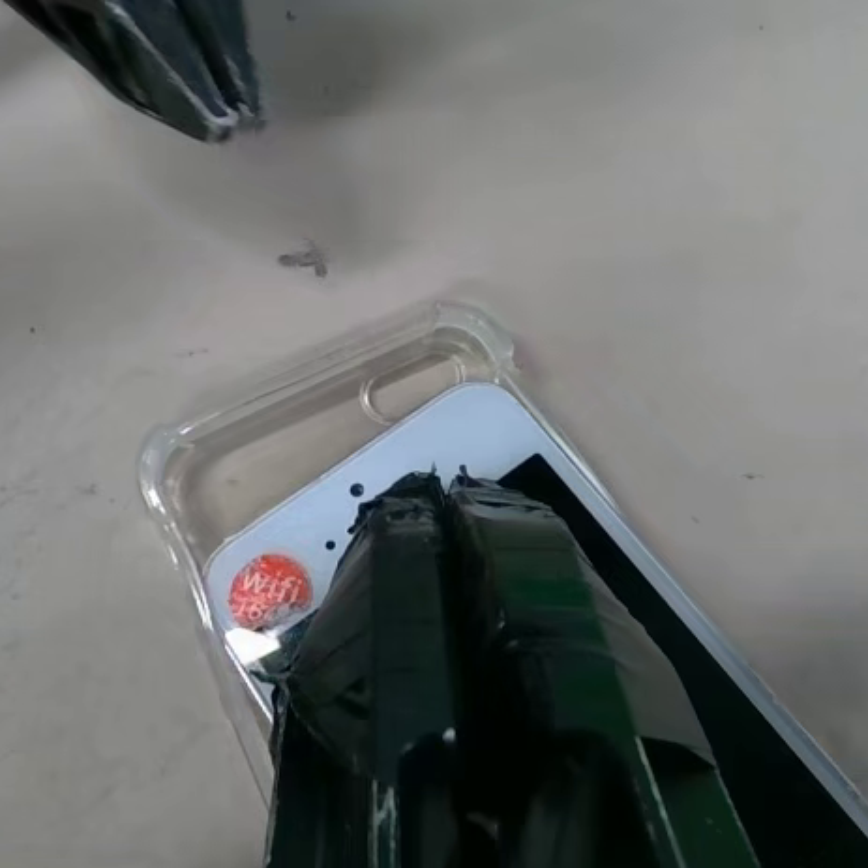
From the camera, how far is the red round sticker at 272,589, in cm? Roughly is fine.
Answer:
About 10 cm.
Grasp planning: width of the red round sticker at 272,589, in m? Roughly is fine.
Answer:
Best guess: 0.01 m.
